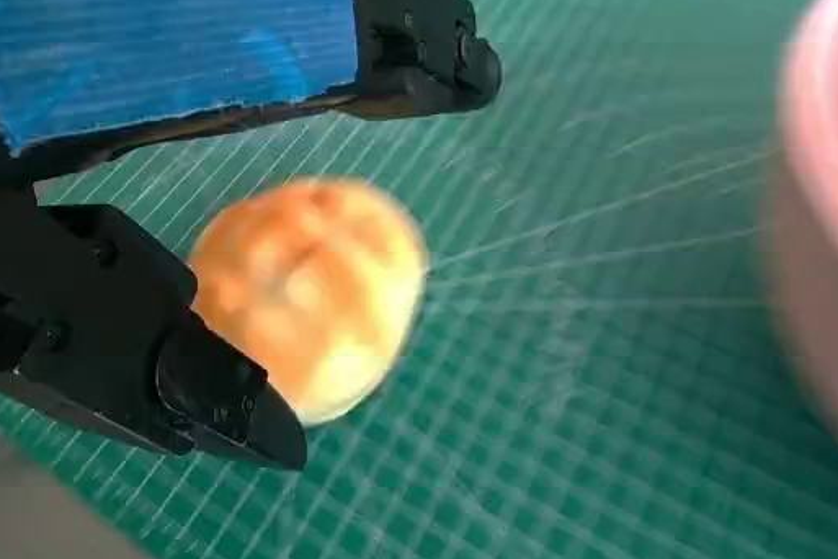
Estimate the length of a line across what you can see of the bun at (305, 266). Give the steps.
Real size ≈ 6.7 cm
Edges: (241, 199), (396, 361)
Apparent size = √((396 - 241)² + (361 - 199)²) = 224 px
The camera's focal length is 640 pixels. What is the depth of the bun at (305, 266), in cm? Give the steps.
Distance = focal length × real size / apparent size = 640 × 6.7 / 224 = 19.1 cm
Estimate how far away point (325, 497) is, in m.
0.184
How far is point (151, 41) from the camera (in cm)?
6.0
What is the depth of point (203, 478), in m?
0.190
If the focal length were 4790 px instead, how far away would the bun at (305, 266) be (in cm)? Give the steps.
Distance = focal length × real size / apparent size = 4790 × 6.7 / 224 = 143.3 cm
